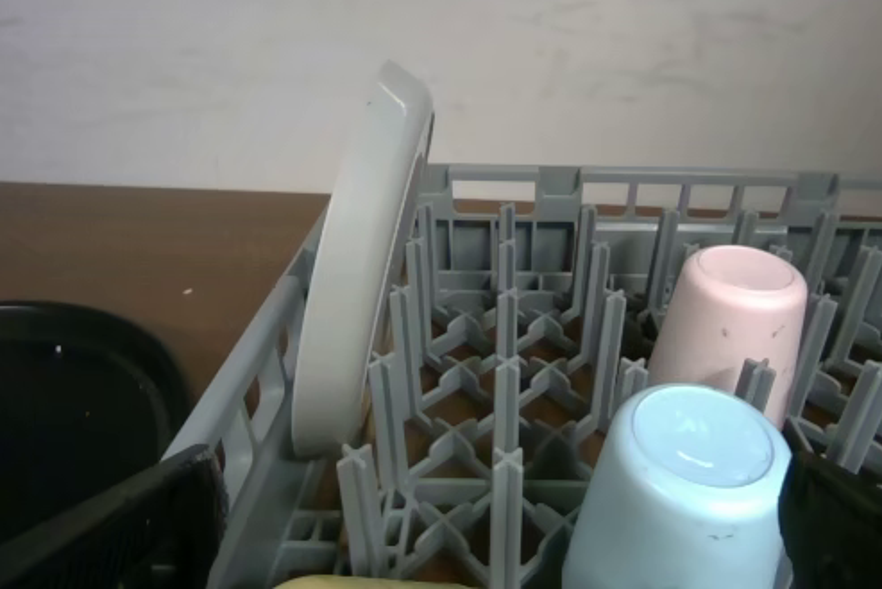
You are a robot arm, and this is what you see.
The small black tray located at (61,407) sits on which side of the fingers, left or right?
That's left.

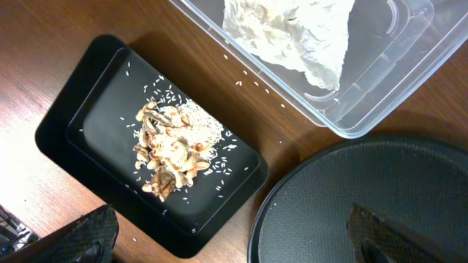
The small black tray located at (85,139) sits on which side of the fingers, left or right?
That's left.

